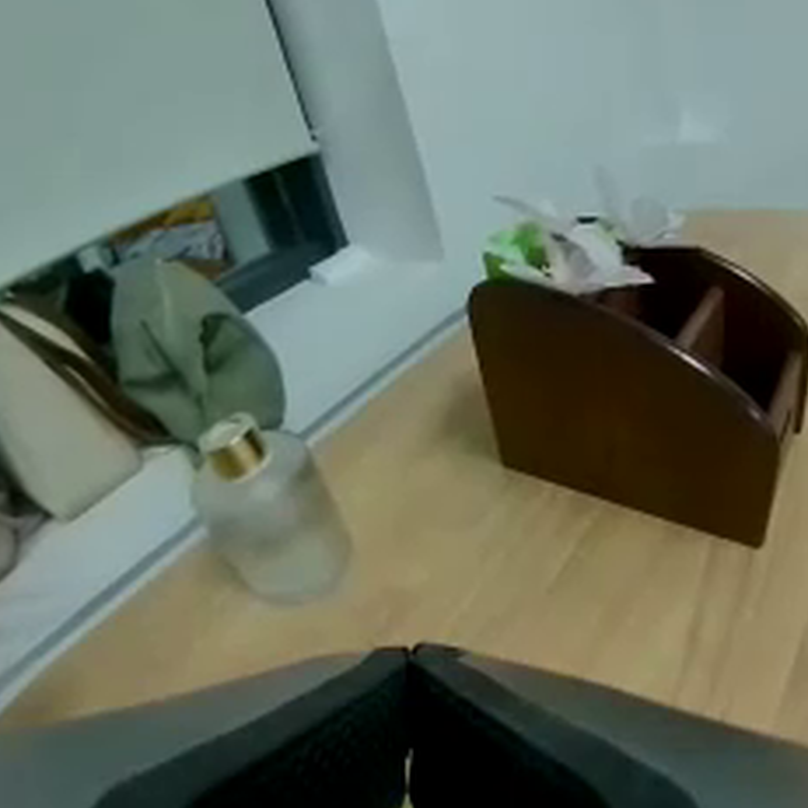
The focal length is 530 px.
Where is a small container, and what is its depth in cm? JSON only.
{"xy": [264, 505], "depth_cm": 25.3}
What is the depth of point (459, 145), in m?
0.87
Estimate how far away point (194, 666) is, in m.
0.25
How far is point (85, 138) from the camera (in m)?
0.62
